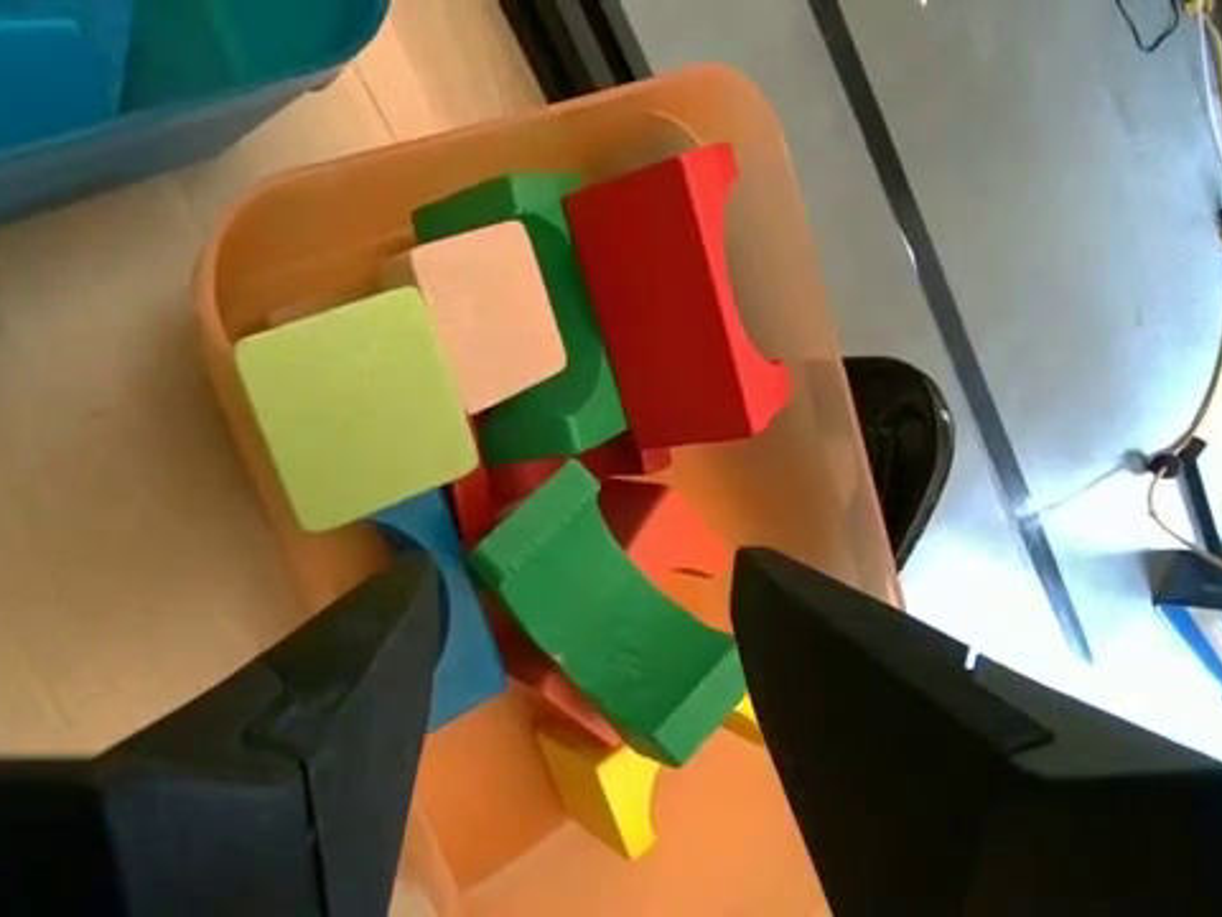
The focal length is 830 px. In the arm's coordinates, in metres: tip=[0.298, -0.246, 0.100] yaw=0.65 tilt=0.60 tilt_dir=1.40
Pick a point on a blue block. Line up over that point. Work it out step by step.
Blue block: pixel (416, 523)
Spot straight below the gripper: (346, 542)
Offset right in the image ≈ 0.006 m
Offset up in the image ≈ 0.006 m
Image right, in the arm's axes = (cos(yaw), sin(yaw)) = (cos(0.65), sin(0.65)) = (0.796, 0.605)
Image up, in the arm's axes = (-sin(yaw), cos(yaw)) = (-0.605, 0.796)
Move = offset right × image right + offset up × image up = 0.006 × (0.796, 0.605) + 0.006 × (-0.605, 0.796) = (0.001, 0.008) m
Goal = tip + move = (0.298, -0.246) + (0.001, 0.008) = (0.299, -0.238) m
Distance to move = √(0.001² + 0.008²) = 0.008 m
Lined up to begin with (within 0.02 m)? 0.008 < 0.02, so yes
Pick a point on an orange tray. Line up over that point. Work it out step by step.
Orange tray: pixel (507, 862)
Spot straight below the gripper: (346, 542)
Offset right in the image ≈ 0.044 m
Offset up in the image ≈ -0.086 m
Image right, in the arm's axes = (cos(yaw), sin(yaw)) = (cos(0.65), sin(0.65)) = (0.796, 0.605)
Image up, in the arm's axes = (-sin(yaw), cos(yaw)) = (-0.605, 0.796)
Move = offset right × image right + offset up × image up = 0.044 × (0.796, 0.605) + (-0.086) × (-0.605, 0.796) = (0.087, -0.042) m
Goal = tip + move = (0.298, -0.246) + (0.087, -0.042) = (0.385, -0.288) m
Distance to move = √(0.087² + (-0.042)²) = 0.097 m
Lined up to begin with (within 0.02 m)? 0.097 ≥ 0.02, so no
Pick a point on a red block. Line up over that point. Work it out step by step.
Red block: pixel (706, 390)
Spot straight below the gripper: (346, 542)
Offset right in the image ≈ 0.061 m
Offset up in the image ≈ 0.034 m
Image right, in the arm's axes = (cos(yaw), sin(yaw)) = (cos(0.65), sin(0.65)) = (0.796, 0.605)
Image up, in the arm's axes = (-sin(yaw), cos(yaw)) = (-0.605, 0.796)
Move = offset right × image right + offset up × image up = 0.061 × (0.796, 0.605) + 0.034 × (-0.605, 0.796) = (0.028, 0.064) m
Goal = tip + move = (0.298, -0.246) + (0.028, 0.064) = (0.326, -0.182) m
Distance to move = √(0.028² + 0.064²) = 0.070 m
Lined up to begin with (within 0.02 m)? 0.070 ≥ 0.02, so no
